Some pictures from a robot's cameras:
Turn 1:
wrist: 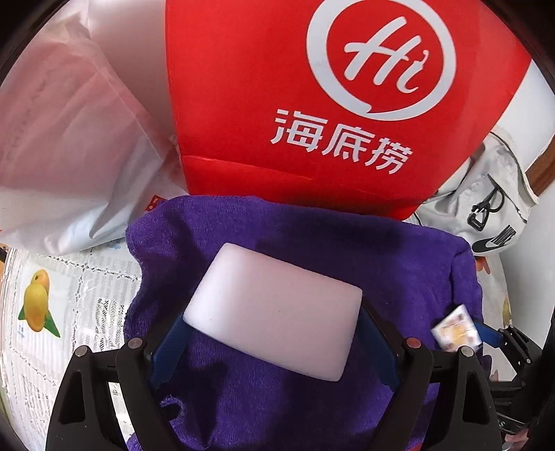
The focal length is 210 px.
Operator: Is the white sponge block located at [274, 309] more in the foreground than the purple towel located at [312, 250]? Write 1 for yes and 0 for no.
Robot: 1
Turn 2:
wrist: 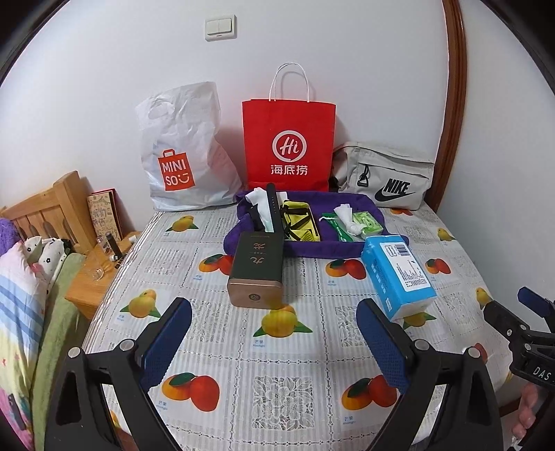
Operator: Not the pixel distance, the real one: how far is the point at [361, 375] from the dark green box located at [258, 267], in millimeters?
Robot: 222 mm
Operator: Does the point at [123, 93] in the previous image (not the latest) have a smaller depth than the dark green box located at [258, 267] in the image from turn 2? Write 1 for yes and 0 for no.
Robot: 1
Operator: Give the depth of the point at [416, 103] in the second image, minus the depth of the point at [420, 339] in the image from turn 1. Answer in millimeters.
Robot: 328 mm
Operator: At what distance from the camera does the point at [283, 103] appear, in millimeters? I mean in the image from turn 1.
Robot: 98 mm
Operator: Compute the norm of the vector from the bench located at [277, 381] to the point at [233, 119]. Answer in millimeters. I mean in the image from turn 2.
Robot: 636 mm
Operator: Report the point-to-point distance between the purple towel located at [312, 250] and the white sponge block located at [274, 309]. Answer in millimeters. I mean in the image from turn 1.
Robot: 83 mm
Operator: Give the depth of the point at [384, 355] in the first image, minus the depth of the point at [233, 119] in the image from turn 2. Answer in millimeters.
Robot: -481 mm
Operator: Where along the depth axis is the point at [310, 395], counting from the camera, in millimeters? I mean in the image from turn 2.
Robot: 223 mm
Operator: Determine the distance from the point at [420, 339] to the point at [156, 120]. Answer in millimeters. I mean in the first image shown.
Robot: 304 mm
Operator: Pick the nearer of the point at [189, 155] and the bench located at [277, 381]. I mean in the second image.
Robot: the bench located at [277, 381]
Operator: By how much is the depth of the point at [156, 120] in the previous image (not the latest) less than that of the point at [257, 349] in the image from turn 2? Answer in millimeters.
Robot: 151 mm
